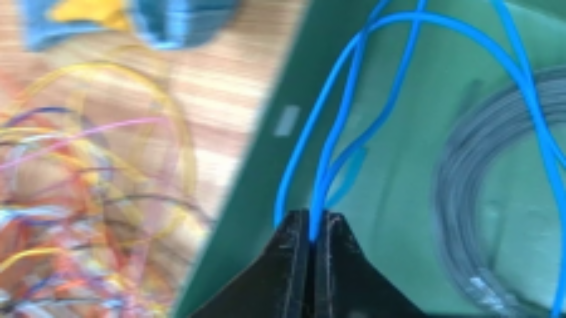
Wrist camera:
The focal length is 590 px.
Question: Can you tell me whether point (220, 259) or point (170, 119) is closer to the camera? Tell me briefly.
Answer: Point (220, 259), by the look of it.

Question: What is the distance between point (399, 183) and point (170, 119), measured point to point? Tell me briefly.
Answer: About 0.122 m apart.

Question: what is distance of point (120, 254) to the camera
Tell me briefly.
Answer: About 0.282 m from the camera.

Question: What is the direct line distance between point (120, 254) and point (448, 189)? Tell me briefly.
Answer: Estimated: 0.156 m.

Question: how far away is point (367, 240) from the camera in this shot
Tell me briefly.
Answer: Maybe 0.275 m.

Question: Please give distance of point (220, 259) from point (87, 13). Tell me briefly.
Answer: Estimated: 0.136 m.

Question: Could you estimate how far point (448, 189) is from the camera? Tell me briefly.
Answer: Roughly 0.262 m from the viewpoint.

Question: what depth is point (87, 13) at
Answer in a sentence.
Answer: The depth is 0.284 m.

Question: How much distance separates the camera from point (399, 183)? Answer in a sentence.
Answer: It's roughly 0.272 m from the lens.

